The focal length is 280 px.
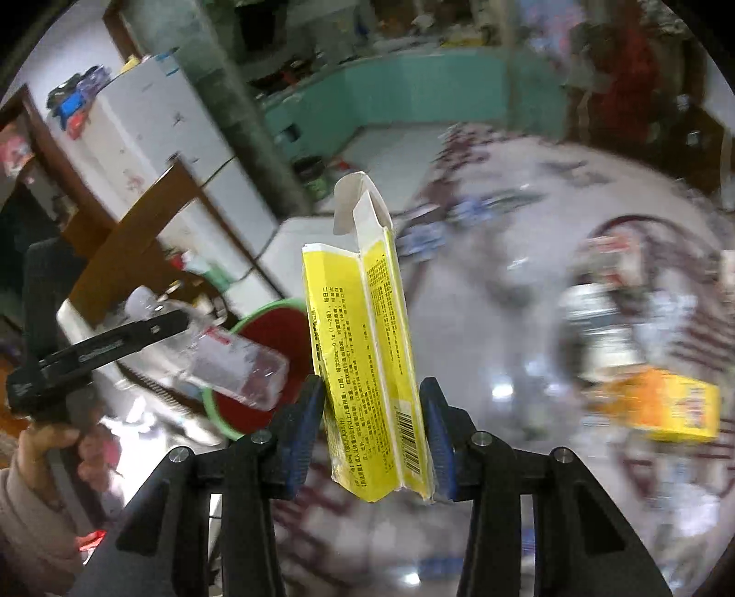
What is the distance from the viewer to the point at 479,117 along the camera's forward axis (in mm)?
1904

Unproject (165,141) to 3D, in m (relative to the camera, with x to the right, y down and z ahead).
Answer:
(-0.985, -0.818, 0.922)

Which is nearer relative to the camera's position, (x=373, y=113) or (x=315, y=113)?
(x=315, y=113)

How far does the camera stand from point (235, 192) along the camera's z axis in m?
1.45

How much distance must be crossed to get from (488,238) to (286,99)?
1.79 metres

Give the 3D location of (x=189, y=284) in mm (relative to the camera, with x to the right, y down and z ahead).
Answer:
(-361, -52, 491)

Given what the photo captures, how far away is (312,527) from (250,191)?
177.7 cm

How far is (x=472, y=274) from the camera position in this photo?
0.31 metres

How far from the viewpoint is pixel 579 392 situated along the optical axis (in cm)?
20.3

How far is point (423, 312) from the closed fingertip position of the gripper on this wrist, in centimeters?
18.1

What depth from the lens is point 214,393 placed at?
0.42 metres

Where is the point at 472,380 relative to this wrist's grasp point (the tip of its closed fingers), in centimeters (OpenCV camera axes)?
(9.5, 2.9, 11.5)

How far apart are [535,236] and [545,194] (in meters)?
0.10

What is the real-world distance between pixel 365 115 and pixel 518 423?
2.90 metres

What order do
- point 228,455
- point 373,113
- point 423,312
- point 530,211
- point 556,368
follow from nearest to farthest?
point 228,455
point 556,368
point 423,312
point 530,211
point 373,113

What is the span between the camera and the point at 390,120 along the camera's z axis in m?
2.28

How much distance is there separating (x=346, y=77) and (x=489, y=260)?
2.66m

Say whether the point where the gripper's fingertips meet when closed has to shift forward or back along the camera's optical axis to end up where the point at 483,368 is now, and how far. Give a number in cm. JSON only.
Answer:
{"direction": "forward", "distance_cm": 11.7}

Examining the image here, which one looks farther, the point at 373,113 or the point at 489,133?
the point at 373,113

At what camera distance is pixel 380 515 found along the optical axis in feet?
0.65

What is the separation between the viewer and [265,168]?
153.9cm

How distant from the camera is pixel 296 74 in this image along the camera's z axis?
172.1 centimetres

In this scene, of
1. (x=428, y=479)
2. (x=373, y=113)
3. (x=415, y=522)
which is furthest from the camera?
(x=373, y=113)

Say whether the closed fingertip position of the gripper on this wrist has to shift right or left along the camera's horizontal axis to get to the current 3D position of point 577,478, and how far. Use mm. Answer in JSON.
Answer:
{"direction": "right", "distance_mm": 55}

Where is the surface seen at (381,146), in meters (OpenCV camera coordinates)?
(0.113, -1.381, 2.109)

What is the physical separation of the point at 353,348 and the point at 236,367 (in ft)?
0.55

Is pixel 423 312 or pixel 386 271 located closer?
pixel 386 271
